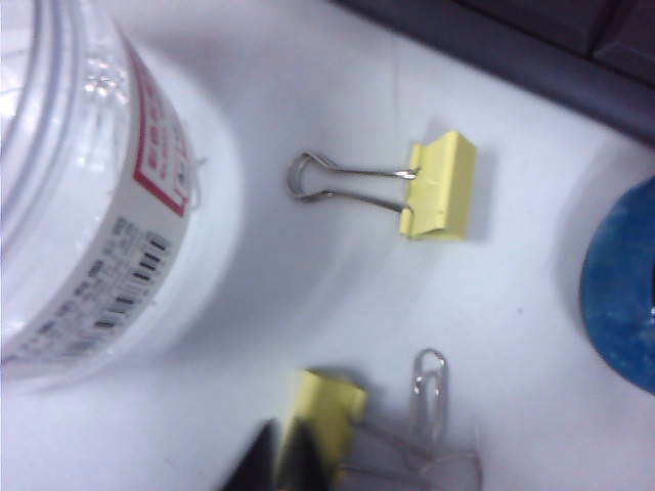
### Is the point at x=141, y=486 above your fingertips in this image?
no

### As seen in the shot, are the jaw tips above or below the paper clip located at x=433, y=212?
below

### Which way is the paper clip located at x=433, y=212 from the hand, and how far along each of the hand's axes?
33mm to the right, then 29mm up, then 39mm forward

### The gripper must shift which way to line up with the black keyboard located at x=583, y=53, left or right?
right

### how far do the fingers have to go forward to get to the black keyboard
about 61mm

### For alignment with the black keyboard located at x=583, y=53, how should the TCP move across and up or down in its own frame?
69mm to the right, then 62mm up

